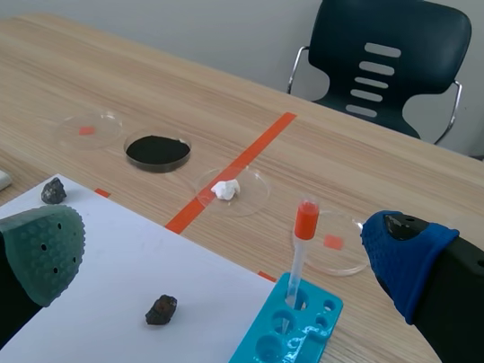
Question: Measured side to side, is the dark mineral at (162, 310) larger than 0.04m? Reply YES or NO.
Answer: NO

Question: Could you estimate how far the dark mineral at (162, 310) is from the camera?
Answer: 0.293m

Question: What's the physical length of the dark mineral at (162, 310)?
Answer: 0.029m

